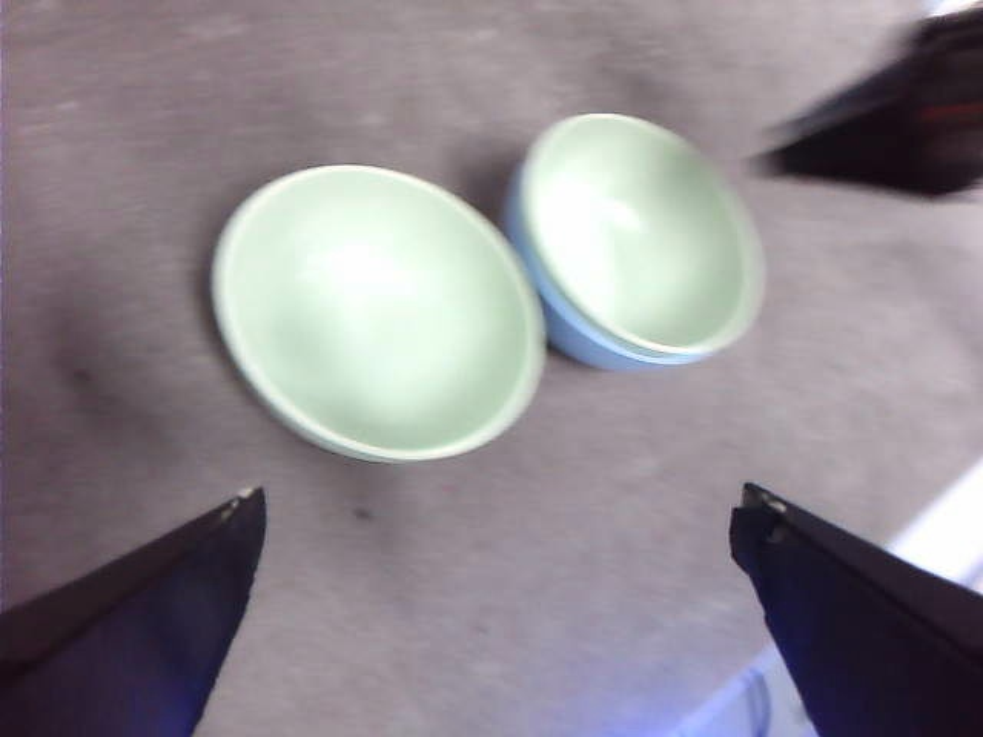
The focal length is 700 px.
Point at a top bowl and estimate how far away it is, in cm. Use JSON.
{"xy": [377, 310], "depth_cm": 34.9}
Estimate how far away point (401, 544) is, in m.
0.312
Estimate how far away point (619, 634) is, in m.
0.337
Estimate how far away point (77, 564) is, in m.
0.258
